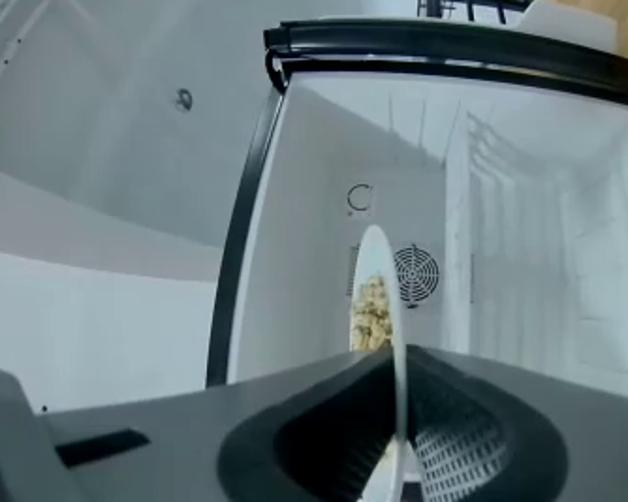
Query: what is distance of the point at x=598, y=104 to the camera
Result: 17.9 centimetres
Query: how much further is the point at x=168, y=361 than the point at x=440, y=258 from the cam
Result: 249.5 centimetres
Query: Distance of the point at x=356, y=166 from the lens?
Result: 43.3 centimetres
Query: what is distance of the point at x=484, y=234 to the camera
Result: 36.6 centimetres
